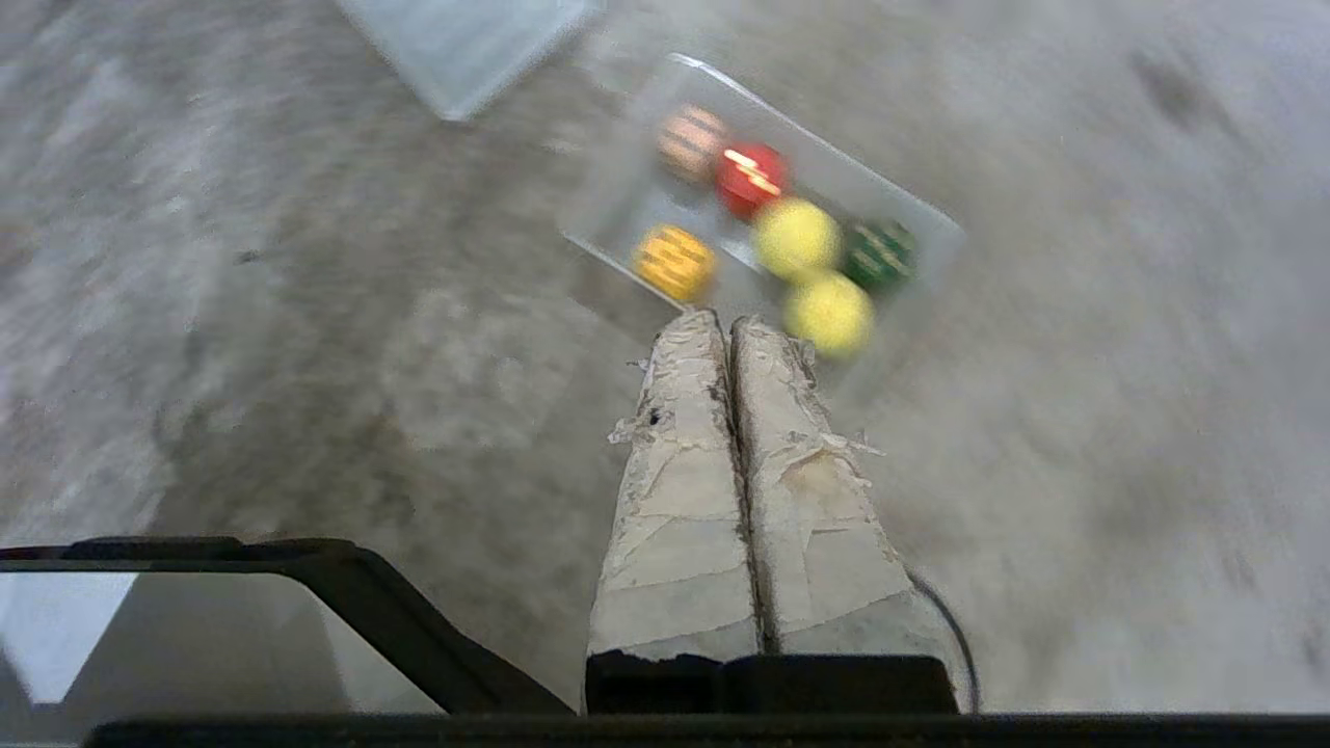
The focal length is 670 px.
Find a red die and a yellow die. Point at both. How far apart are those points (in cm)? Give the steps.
Red die: at (750, 172), depth ≈ 54.0 cm
Yellow die: at (676, 261), depth ≈ 53.8 cm
Difference across the image ≈ 9.3 cm
Depth difference = 54.0 − 53.8 = 0.2 cm
Total distance = √(difference across the image² + depth difference²) = √(9.3² + 0.2²) = 9.3 cm
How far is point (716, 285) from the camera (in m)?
0.587
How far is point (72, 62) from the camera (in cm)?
63.6
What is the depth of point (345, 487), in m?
0.593
